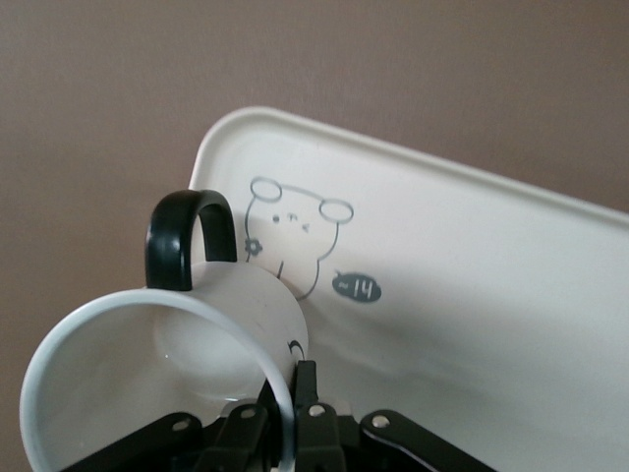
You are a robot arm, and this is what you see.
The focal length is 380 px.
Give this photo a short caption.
Gripper holding a mug beside a tray
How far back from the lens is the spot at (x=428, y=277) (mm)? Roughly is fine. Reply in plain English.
Its depth is about 215 mm.
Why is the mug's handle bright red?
It isn't red; it's black.
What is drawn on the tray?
It has a simple line drawing of a cartoon animal with round ears, next to a small dark speech bubble.
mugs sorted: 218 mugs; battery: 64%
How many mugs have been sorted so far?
218 mugs
